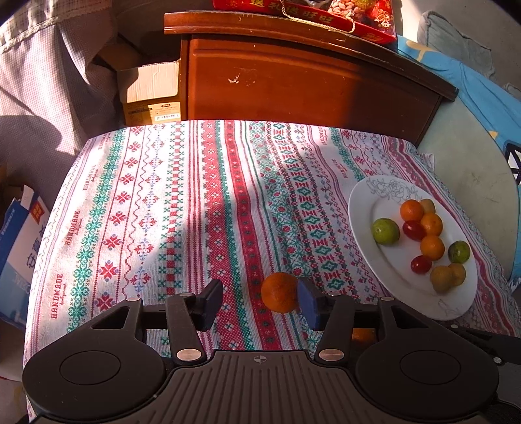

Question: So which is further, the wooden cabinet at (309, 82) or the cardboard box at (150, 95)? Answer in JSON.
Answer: {"estimate": "cardboard box"}

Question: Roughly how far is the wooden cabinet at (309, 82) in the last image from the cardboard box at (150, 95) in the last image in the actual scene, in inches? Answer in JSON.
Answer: {"estimate_in": 11.5}

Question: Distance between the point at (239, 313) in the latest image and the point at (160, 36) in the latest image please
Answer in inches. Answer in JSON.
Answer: {"estimate_in": 28.5}

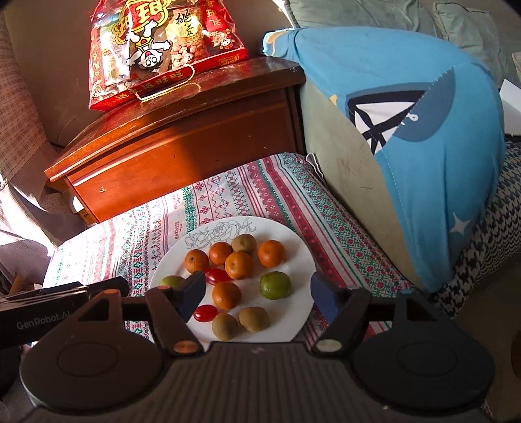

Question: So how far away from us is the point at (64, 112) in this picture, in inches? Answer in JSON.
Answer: {"estimate_in": 22.7}

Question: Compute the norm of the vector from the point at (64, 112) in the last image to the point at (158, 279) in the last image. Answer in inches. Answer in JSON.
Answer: {"estimate_in": 29.6}

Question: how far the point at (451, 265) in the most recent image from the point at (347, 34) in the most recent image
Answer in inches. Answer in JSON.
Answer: {"estimate_in": 9.8}

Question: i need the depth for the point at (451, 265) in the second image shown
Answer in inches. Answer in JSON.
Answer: {"estimate_in": 6.6}

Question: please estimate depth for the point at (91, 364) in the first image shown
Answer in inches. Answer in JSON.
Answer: {"estimate_in": 1.9}

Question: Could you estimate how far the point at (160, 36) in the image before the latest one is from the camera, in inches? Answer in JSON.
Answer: {"estimate_in": 19.1}

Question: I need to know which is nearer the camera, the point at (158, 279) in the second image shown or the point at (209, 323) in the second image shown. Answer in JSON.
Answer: {"estimate": "point at (209, 323) in the second image shown"}

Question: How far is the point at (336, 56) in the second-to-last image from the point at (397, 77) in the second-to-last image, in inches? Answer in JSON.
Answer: {"estimate_in": 4.5}

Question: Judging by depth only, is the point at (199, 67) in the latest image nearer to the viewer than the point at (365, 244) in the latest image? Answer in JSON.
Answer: {"estimate": false}

